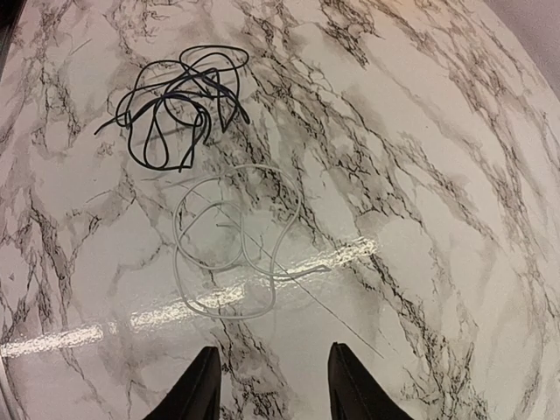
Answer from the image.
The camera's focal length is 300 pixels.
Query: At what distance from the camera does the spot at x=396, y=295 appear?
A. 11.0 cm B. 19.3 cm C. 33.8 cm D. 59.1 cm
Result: B. 19.3 cm
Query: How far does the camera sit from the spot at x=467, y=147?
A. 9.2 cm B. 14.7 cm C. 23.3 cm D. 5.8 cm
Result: C. 23.3 cm
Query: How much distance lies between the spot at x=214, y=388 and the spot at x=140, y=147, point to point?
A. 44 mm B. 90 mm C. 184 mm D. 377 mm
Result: C. 184 mm
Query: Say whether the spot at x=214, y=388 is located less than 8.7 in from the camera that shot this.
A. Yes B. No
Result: A. Yes
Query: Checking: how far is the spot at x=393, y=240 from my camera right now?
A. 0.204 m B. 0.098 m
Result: A. 0.204 m
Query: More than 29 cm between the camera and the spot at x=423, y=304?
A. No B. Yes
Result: A. No
